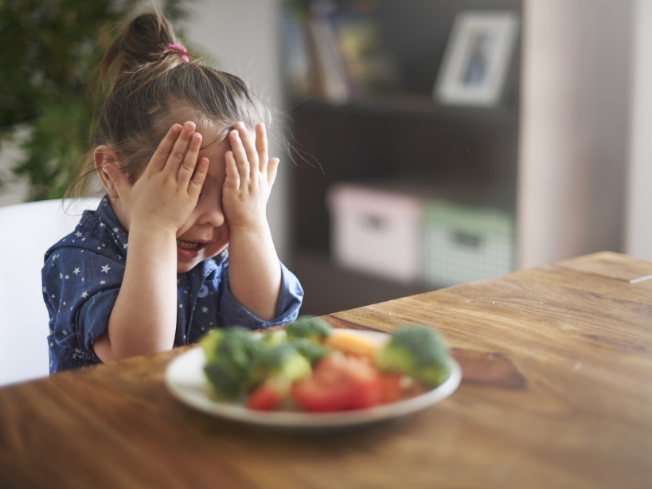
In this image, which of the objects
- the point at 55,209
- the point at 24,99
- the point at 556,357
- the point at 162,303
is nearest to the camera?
the point at 556,357

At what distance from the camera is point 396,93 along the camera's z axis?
8.60 feet

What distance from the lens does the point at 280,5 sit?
284cm

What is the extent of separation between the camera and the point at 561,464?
0.50 metres

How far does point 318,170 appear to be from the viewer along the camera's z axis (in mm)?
2879

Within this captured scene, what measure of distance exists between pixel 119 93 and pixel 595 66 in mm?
1392

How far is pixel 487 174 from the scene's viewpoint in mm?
2484

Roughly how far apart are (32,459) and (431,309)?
46 cm

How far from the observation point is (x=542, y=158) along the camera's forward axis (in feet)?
6.67

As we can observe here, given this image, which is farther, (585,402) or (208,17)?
(208,17)

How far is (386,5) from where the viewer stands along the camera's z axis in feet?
8.70

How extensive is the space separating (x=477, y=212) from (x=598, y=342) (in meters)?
1.56

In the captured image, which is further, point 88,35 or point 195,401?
point 88,35

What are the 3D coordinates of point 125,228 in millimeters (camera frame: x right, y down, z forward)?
(-264, -21, 1057)

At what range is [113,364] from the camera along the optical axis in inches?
27.3

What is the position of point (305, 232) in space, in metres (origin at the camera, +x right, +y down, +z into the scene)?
(-0.08, -0.05, 3.00)

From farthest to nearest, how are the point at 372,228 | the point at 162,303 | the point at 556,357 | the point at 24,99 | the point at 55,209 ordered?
the point at 372,228 > the point at 24,99 > the point at 55,209 > the point at 162,303 > the point at 556,357

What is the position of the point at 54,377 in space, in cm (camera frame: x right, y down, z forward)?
(-22, 11, 66)

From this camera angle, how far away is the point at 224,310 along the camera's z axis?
3.53ft

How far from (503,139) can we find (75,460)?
6.64 feet

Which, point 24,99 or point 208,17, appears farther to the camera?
point 208,17

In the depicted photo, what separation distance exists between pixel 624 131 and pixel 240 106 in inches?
54.5

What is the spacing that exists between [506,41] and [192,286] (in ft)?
4.68
